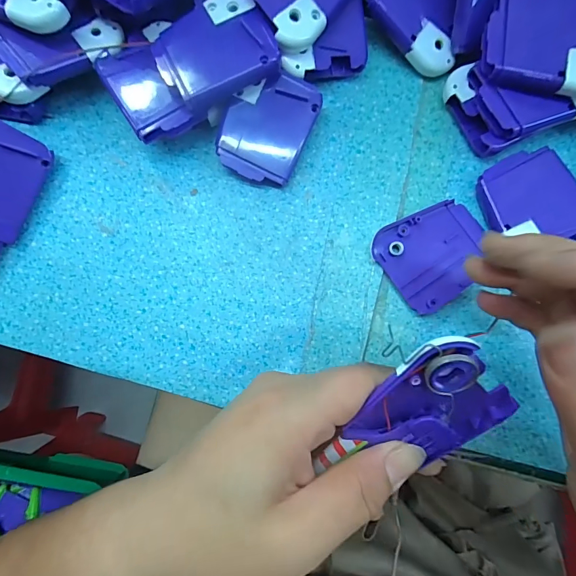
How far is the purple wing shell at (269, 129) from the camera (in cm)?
21.4
